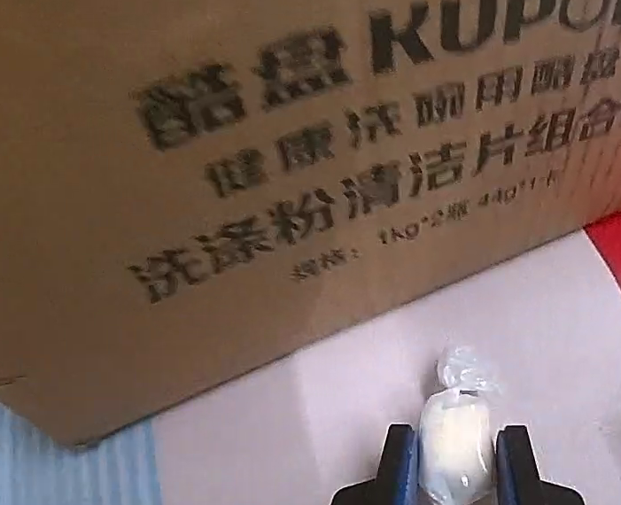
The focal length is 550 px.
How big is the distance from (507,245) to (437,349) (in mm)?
37

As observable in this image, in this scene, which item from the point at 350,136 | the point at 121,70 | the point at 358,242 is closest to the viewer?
the point at 121,70

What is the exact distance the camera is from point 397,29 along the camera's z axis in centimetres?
8.4

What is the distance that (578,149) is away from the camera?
0.124 m

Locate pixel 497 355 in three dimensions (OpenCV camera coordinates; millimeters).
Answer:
(51, 29, 142)

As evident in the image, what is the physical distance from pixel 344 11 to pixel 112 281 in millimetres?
66

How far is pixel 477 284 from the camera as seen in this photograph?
0.157 meters

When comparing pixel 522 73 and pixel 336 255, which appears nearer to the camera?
pixel 522 73

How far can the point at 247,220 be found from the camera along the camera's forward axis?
107 millimetres

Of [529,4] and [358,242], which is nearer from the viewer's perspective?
[529,4]

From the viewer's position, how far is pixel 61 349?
11.3cm

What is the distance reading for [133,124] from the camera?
8.2cm

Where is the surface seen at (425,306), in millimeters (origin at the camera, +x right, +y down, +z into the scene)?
(33, 16, 156)

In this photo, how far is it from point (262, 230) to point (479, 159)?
0.165ft

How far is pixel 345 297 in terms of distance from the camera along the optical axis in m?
0.140

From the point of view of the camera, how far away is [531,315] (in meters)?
0.147

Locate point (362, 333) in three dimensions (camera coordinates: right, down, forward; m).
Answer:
(0.015, 0.023, 0.155)

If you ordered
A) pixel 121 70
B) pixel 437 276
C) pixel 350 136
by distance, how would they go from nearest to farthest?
pixel 121 70, pixel 350 136, pixel 437 276

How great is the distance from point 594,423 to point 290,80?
0.371 ft

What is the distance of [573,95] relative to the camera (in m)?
0.109

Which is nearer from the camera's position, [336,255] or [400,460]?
[400,460]

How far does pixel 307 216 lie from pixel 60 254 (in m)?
0.050

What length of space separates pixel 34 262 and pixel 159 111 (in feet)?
0.124
